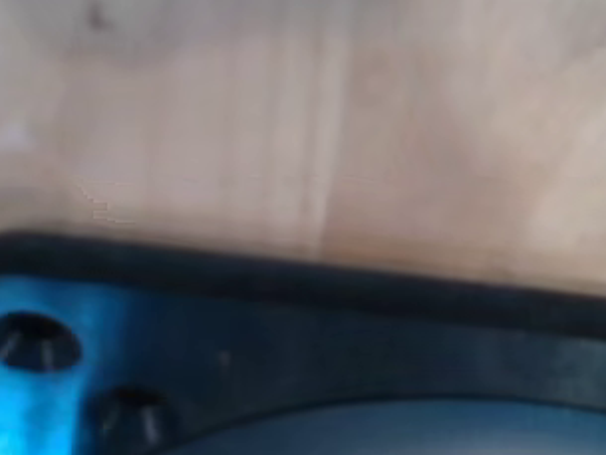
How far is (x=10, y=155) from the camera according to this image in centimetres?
12.7

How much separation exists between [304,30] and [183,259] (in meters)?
0.035

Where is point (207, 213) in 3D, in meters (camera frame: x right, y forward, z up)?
(-0.010, 0.132, 0.001)

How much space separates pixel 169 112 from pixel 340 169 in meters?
0.019

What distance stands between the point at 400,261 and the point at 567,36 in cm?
3.5

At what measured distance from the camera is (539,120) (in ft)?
0.390

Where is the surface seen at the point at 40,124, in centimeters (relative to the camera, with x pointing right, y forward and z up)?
(-2.7, 12.3, 1.1)

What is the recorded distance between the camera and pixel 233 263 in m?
0.137

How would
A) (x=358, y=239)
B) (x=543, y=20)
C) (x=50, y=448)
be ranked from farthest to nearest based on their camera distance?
(x=50, y=448)
(x=358, y=239)
(x=543, y=20)

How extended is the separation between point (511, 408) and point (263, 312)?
1.17 inches

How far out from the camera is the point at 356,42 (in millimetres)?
113

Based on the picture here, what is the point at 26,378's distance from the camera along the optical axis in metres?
0.146

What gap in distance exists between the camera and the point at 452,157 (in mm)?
123

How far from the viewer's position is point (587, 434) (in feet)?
0.449

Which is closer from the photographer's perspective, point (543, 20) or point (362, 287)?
point (543, 20)

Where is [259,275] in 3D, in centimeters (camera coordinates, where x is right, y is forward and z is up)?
(-0.5, 13.6, -0.5)

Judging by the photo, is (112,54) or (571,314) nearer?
(112,54)

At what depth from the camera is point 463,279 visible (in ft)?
0.448

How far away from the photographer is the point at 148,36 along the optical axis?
0.374 feet

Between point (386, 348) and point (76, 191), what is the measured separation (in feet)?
0.127

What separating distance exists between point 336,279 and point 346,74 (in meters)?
0.029

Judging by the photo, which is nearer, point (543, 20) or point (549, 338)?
point (543, 20)

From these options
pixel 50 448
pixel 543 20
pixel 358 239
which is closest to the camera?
pixel 543 20
